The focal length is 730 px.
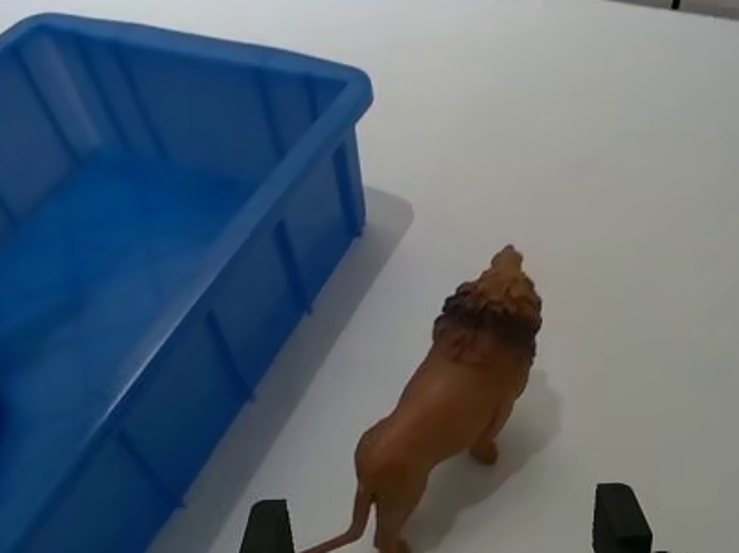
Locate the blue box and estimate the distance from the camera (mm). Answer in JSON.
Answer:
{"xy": [206, 45], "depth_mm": 326}

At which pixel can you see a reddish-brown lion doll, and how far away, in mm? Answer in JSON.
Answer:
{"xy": [443, 406], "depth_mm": 219}

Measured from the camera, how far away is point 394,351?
296 mm

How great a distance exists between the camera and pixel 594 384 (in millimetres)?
274

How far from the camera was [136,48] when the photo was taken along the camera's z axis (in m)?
0.336

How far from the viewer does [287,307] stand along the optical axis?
29.6cm

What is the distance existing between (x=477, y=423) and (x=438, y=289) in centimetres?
10.1

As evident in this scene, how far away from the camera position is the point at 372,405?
0.280 metres

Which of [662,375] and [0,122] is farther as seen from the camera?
[0,122]

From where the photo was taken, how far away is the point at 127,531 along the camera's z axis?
233 millimetres

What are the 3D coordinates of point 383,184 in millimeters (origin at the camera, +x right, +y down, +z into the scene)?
(8, -45, 367)

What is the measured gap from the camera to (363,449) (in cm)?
21.5

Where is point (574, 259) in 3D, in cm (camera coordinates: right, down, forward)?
(9.2, -0.7, 31.9)

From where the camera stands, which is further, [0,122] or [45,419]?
[0,122]

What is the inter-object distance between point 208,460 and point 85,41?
7.99 inches

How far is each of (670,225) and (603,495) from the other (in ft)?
0.658

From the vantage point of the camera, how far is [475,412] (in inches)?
8.74

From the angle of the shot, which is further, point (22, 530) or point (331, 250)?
point (331, 250)

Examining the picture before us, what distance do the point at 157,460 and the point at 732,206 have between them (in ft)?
0.894
